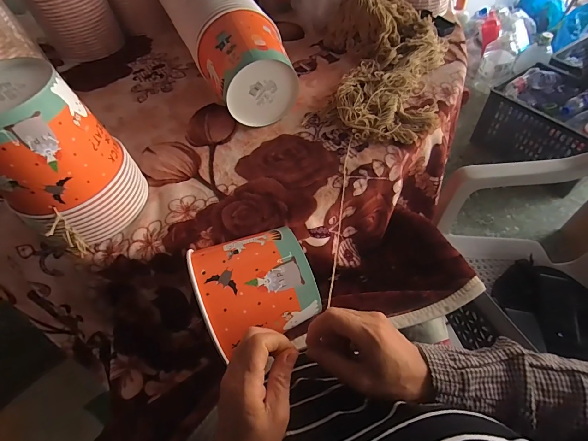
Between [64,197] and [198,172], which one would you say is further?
[198,172]

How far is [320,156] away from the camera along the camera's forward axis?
0.55m

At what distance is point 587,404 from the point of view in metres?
0.29

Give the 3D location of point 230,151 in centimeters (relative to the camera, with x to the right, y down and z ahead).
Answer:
(-11.1, -12.2, 58.4)

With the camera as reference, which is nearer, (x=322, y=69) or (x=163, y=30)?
(x=322, y=69)

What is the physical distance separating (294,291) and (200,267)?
0.12 metres

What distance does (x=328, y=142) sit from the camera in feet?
1.88

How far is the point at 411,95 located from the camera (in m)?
0.62

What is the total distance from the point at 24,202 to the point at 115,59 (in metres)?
0.57

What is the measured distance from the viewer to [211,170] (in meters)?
0.56

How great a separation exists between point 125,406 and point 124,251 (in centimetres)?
20.2

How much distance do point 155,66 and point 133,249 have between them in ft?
1.74

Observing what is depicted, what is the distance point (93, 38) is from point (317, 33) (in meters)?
0.54

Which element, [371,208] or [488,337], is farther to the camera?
[371,208]

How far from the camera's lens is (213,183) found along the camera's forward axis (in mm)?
541

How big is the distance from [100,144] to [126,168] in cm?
5.7

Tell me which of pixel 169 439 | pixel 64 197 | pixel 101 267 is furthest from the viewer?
pixel 101 267

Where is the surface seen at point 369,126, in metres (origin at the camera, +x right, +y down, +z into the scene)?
(0.131, -0.162, 0.561)

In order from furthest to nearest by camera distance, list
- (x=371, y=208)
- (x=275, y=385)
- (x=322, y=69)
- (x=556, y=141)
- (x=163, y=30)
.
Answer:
(x=556, y=141) → (x=163, y=30) → (x=322, y=69) → (x=371, y=208) → (x=275, y=385)

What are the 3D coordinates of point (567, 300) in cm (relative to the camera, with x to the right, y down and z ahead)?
(61.6, 18.0, 72.1)

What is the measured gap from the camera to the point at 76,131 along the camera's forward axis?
410 mm

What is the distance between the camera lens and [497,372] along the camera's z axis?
30.3 cm

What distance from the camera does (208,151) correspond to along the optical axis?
58.8 cm
